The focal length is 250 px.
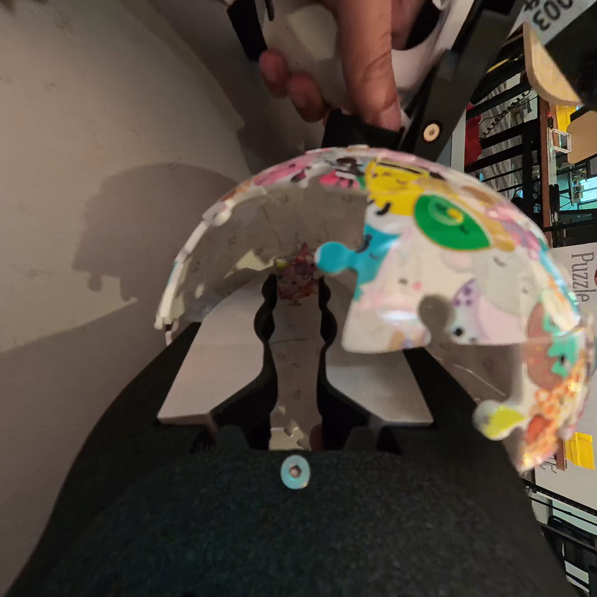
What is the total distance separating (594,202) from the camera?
3227 mm

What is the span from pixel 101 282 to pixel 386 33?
0.490 feet

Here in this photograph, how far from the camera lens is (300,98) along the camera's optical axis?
130 mm

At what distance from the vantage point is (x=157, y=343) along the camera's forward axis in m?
0.118

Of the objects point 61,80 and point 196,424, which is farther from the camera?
point 61,80

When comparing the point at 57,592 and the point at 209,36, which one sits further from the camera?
the point at 209,36

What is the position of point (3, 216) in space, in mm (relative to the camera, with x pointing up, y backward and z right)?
(28, -87, -103)

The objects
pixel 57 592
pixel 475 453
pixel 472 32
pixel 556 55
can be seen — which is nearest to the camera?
pixel 57 592

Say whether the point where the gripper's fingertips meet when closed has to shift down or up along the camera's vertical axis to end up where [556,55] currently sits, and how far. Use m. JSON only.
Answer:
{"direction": "up", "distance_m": 0.109}

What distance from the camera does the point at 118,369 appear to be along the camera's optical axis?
0.352 feet

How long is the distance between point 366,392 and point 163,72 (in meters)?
0.170

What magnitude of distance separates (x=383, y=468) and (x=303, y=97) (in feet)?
0.523

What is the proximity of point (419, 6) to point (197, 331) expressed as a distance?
17.4cm

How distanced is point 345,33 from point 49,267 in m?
0.144

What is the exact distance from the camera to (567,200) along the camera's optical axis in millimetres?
2890

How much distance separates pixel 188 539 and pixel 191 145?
6.10 inches

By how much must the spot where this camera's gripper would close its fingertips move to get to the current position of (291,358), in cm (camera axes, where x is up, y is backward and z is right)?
(-5.0, -2.4, -0.4)

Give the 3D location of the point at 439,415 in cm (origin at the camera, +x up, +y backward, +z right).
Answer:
(-3.0, -6.4, 3.6)

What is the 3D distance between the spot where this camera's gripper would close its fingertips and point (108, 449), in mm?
106

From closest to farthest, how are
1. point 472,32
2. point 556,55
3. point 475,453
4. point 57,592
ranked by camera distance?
point 57,592, point 475,453, point 472,32, point 556,55

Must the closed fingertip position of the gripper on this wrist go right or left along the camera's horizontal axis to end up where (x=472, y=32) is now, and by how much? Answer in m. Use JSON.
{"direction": "right", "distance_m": 0.063}

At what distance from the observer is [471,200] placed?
0.189 ft

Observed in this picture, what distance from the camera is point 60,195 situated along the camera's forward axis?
3.83 inches

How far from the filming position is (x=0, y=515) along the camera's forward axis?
84 mm

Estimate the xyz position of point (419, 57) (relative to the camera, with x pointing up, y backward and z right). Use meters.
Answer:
(0.108, -0.112, 0.054)

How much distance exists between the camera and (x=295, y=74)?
0.127 meters
